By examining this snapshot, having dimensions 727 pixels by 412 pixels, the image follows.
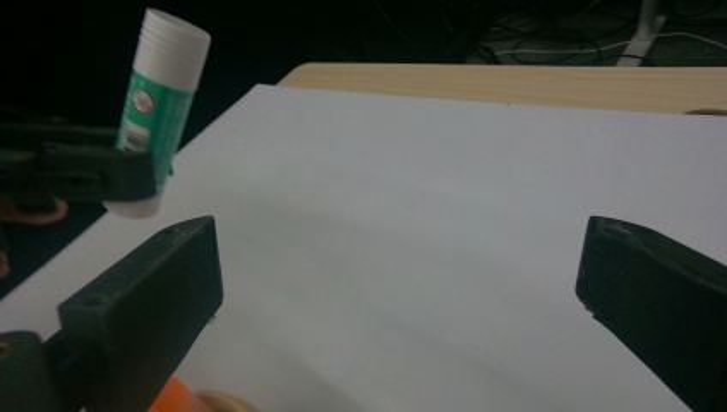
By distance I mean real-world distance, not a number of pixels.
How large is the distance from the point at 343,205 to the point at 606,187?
199mm

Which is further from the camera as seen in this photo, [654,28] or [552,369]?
[654,28]

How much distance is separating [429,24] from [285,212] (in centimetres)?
139.3

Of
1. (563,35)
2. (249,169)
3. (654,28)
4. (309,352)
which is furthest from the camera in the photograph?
(563,35)

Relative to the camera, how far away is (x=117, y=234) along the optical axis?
42.8cm

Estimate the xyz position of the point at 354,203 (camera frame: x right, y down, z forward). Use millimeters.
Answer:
(-8, -1, 328)

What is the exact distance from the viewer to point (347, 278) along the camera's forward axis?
275mm

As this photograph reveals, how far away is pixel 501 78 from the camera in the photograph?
1.352 ft

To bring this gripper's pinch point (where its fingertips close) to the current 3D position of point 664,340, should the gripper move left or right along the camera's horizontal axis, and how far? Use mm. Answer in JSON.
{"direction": "right", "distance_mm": 46}

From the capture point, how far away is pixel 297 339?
25.6cm

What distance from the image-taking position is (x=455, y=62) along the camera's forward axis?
151.4 centimetres

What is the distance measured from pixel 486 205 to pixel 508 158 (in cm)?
5.2

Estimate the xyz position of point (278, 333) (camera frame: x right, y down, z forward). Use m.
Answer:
(-0.060, 0.091, 0.264)

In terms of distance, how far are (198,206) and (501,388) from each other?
0.35 m

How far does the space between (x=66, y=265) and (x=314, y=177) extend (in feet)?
1.01

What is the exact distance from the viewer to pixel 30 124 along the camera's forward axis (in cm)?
19.4

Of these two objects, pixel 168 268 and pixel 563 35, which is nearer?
pixel 168 268

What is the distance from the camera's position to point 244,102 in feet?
1.83

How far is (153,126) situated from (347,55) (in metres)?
1.51

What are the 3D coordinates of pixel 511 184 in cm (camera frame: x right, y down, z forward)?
(11.3, -1.6, 28.2)

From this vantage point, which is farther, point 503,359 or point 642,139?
point 642,139

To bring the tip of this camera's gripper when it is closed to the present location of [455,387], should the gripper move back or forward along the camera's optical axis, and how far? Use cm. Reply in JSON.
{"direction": "forward", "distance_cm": 8.9}

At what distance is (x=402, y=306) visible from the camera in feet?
0.81

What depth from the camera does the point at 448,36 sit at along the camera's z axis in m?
1.54

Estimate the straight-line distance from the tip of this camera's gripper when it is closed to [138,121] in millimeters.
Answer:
128

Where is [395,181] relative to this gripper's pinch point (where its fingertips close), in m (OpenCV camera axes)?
(0.020, -0.028, 0.217)

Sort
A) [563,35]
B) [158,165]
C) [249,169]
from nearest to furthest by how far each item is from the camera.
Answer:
[158,165] → [249,169] → [563,35]
